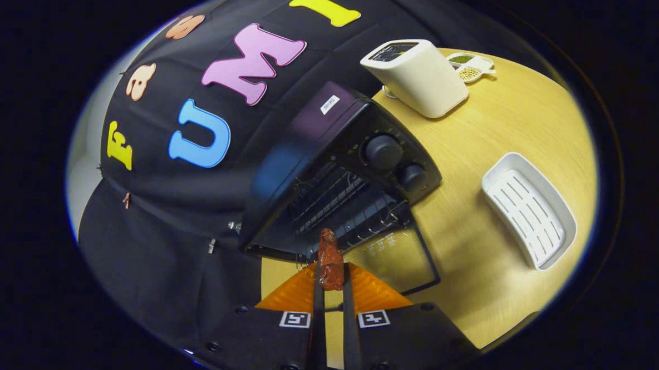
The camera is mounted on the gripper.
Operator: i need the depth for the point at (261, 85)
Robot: 54.0 cm
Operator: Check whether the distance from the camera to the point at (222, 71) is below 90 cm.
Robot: Yes
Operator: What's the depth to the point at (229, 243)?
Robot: 85.4 cm
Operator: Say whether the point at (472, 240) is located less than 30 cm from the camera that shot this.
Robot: Yes
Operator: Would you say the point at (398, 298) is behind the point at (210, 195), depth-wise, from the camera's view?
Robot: No
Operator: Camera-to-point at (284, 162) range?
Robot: 24.8 cm
